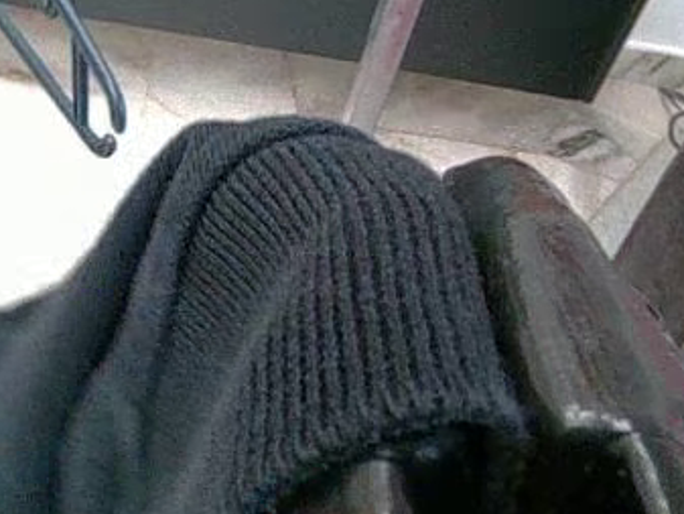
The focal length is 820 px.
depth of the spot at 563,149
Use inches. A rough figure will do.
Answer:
56 inches
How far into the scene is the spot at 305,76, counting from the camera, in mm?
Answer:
1418 millimetres
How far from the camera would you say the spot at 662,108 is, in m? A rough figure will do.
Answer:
1.56 metres
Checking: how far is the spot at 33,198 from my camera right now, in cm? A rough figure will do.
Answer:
113 centimetres
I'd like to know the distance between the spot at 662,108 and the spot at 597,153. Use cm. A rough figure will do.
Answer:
23 centimetres
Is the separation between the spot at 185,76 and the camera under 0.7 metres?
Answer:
nope
